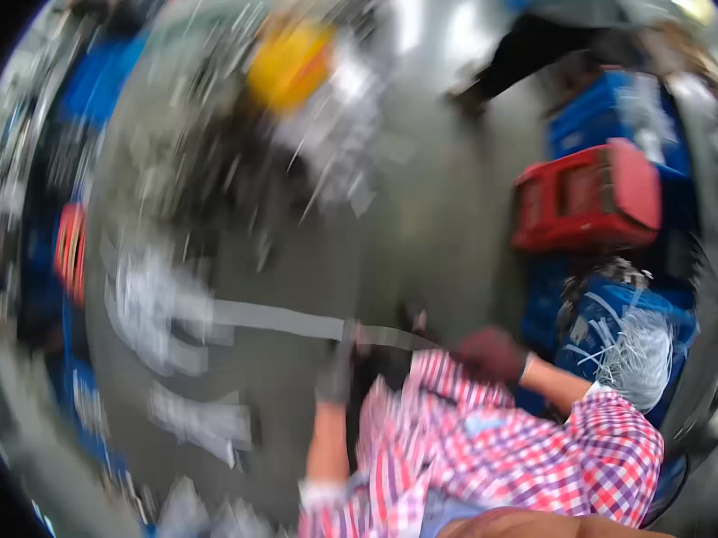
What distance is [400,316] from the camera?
1.25m

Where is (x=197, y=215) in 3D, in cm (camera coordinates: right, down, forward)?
(-31.9, -10.4, 47.0)

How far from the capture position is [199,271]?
0.52m

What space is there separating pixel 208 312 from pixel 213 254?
12.8cm

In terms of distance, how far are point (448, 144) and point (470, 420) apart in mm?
1383

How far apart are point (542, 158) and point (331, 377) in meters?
1.42

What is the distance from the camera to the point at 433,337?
3.887ft

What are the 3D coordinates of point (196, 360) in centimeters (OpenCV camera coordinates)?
(-39.3, 21.7, 55.4)

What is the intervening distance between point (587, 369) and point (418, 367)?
0.58 m

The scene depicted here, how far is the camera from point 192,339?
539 mm

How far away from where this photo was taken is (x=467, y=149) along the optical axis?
1.29 metres

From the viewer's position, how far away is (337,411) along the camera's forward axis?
0.38 meters

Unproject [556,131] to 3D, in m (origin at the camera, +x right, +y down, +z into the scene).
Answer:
(0.953, -0.680, 0.968)

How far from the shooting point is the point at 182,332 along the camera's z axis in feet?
1.77

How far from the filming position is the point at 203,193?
0.40 m

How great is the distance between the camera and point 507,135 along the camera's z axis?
120.6cm
